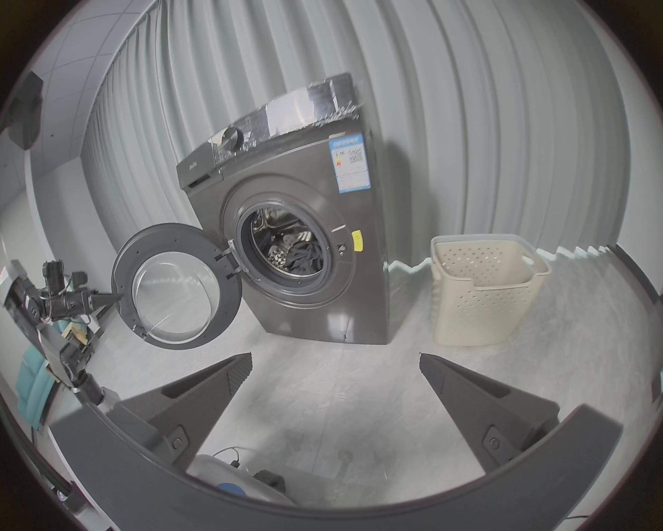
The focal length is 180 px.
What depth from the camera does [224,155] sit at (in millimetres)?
372

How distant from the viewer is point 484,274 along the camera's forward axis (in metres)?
0.616

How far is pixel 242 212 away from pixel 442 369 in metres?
0.555

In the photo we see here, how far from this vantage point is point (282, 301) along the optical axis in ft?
2.198

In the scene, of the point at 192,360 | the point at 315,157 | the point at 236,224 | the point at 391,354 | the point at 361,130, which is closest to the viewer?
the point at 361,130

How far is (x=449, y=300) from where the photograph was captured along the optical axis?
1.553 feet

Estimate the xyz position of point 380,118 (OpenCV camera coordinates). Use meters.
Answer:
(0.224, -0.669, 0.656)

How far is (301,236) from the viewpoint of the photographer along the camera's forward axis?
32.21 inches

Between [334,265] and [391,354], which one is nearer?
[334,265]

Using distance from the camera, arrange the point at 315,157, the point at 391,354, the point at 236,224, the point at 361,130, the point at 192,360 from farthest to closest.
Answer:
the point at 192,360 > the point at 391,354 > the point at 236,224 > the point at 315,157 > the point at 361,130

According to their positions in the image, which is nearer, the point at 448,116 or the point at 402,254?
the point at 448,116

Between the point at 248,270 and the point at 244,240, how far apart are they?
12.2cm

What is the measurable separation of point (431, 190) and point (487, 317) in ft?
2.141

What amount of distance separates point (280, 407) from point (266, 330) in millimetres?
384

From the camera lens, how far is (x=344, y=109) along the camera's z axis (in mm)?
268

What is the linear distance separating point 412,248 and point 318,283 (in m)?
0.661

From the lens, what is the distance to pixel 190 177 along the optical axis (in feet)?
1.407

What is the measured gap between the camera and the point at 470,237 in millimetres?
578

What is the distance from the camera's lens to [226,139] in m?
0.347

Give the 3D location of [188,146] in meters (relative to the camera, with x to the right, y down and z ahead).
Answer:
(-0.973, -0.815, 0.875)

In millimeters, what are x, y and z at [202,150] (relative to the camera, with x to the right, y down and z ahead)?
(-362, -324, 382)

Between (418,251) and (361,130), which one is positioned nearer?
(361,130)

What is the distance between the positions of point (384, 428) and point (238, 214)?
0.799 meters
